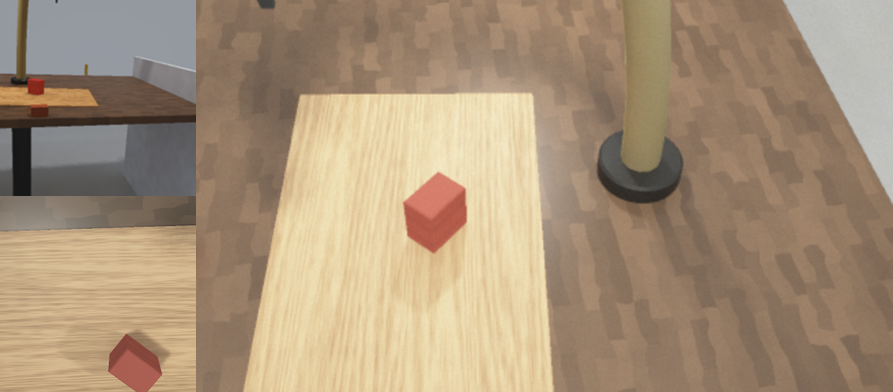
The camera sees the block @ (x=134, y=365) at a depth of 15.7 in.
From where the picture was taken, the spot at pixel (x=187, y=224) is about 16.5 in away.
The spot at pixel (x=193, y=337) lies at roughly 17.5 in from the camera.
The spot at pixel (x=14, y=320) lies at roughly 17.9 in from the camera.
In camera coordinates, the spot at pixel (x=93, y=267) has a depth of 17.1 in.
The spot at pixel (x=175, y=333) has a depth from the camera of 17.5 in.
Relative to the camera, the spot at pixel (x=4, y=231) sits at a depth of 17.0 in.
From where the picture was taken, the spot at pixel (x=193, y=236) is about 16.5 in away.
